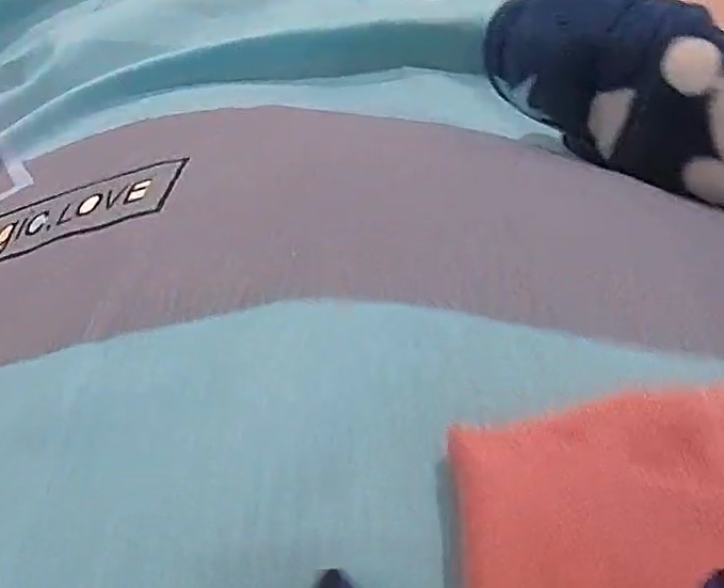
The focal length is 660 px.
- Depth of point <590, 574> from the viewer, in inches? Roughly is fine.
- 4 inches
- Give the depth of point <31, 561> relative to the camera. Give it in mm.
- 141 millimeters
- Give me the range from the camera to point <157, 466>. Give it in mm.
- 151 millimeters
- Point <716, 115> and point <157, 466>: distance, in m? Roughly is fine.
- 0.27 meters
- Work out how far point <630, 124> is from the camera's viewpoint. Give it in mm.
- 293 millimeters
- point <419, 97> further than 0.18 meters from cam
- Yes
